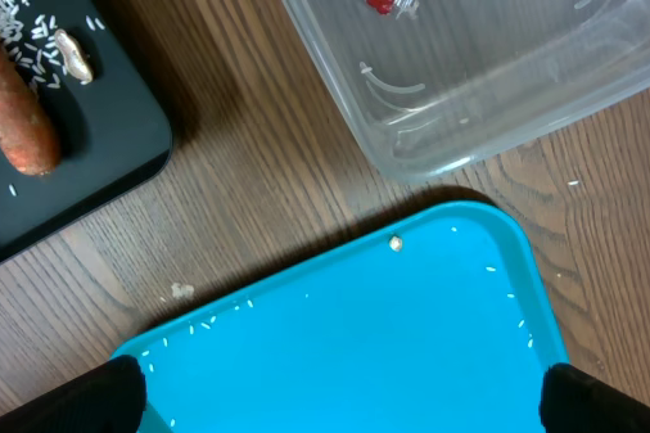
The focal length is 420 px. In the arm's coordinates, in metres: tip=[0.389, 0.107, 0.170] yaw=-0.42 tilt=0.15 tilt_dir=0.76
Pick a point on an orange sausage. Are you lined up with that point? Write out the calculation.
Orange sausage: pixel (4, 100)
Where the gripper would land: (329, 198)
Error right in the picture ~ -0.168 m
Error up in the picture ~ 0.058 m
Picture right, in the arm's axes = (cos(yaw), sin(yaw)) = (cos(-0.42), sin(-0.42)) = (0.913, -0.408)
Picture up, in the arm's axes = (-sin(yaw), cos(yaw)) = (0.408, 0.913)
Move = error right * picture right + error up * picture up = -0.168 * (0.913, -0.408) + 0.058 * (0.408, 0.913) = (-0.130, 0.121) m
Goal = tip + move = (0.389, 0.107) + (-0.130, 0.121) = (0.259, 0.228) m
Length of the move = sqrt((-0.130)**2 + 0.121**2) = 0.178 m
Lined up (within 0.02 m)? 0.178 >= 0.02, so no
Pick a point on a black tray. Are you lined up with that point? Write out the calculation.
Black tray: pixel (107, 116)
Where the gripper would land: (329, 198)
Error right in the picture ~ -0.129 m
Error up in the picture ~ 0.050 m
Picture right, in the arm's axes = (cos(yaw), sin(yaw)) = (cos(-0.42), sin(-0.42)) = (0.913, -0.408)
Picture up, in the arm's axes = (-sin(yaw), cos(yaw)) = (0.408, 0.913)
Move = error right * picture right + error up * picture up = -0.129 * (0.913, -0.408) + 0.050 * (0.408, 0.913) = (-0.097, 0.098) m
Goal = tip + move = (0.389, 0.107) + (-0.097, 0.098) = (0.292, 0.205) m
Length of the move = sqrt((-0.097)**2 + 0.098**2) = 0.138 m
Lined up (within 0.02 m)? 0.138 >= 0.02, so no
